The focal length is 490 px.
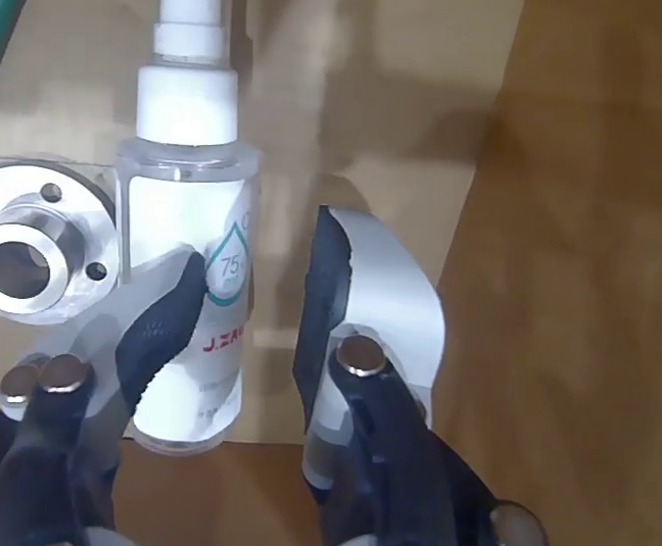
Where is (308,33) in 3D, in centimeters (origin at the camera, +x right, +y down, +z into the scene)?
(-0.8, -7.2, 14.6)

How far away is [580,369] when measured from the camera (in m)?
0.130

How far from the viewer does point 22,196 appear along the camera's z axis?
13.7 cm

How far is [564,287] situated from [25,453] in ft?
0.423

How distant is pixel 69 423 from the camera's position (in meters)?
0.073

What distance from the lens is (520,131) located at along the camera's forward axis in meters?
0.157

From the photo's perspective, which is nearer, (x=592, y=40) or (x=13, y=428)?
(x=13, y=428)

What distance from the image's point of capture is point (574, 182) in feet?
0.447

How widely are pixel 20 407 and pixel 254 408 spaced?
0.126 m

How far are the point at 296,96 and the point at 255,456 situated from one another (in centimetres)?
14.0

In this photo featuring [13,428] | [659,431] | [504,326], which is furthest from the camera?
[504,326]

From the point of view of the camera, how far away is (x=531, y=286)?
0.149m

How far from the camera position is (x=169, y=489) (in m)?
0.172

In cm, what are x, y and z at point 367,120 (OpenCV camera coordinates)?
(1.0, -4.9, 16.1)

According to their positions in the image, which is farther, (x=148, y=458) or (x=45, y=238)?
(x=148, y=458)

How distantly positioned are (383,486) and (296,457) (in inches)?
5.53

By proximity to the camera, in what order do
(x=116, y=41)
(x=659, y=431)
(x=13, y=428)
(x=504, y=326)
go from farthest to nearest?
(x=504, y=326) > (x=116, y=41) > (x=659, y=431) > (x=13, y=428)

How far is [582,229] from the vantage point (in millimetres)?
133

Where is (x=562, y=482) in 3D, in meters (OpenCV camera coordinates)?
(0.057, 0.053, 0.132)

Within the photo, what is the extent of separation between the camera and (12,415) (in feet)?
0.255

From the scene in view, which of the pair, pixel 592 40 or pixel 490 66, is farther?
pixel 490 66

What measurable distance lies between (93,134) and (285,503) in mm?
147

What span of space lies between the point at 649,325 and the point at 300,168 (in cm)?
10.3
